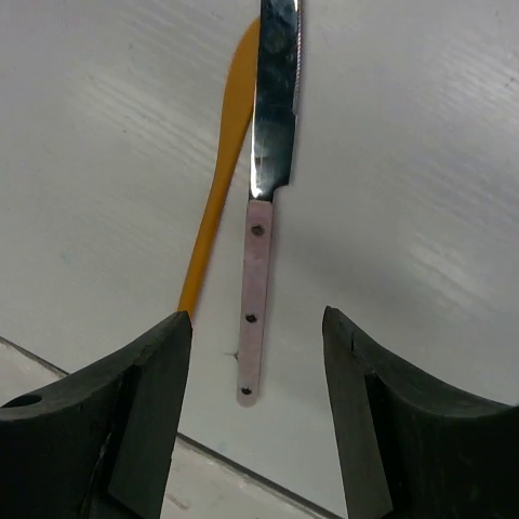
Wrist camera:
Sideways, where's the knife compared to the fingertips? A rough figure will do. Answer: 1 cm to the right
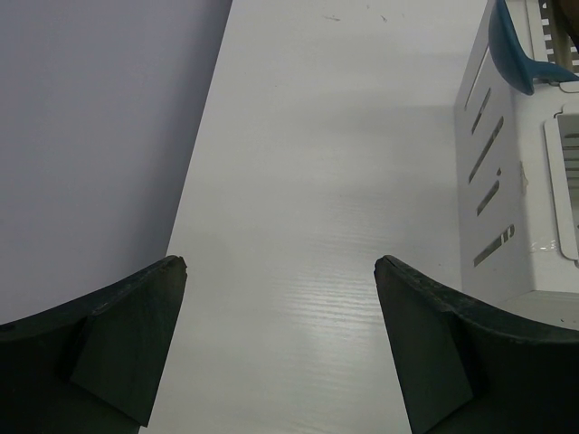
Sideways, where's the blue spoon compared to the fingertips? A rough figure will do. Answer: 10 cm to the right
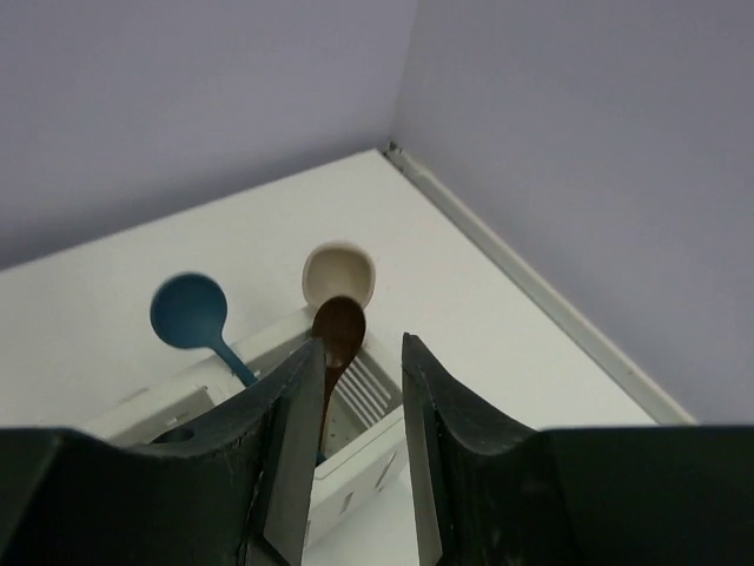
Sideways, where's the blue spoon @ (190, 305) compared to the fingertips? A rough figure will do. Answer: 10 cm to the left
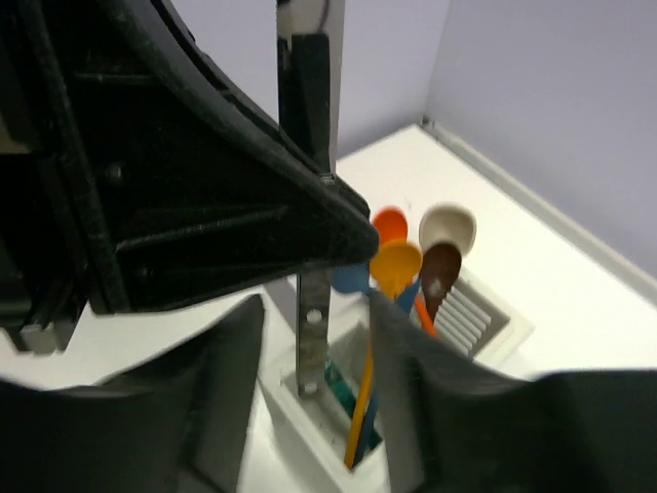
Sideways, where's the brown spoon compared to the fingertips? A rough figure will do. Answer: 9 cm to the right
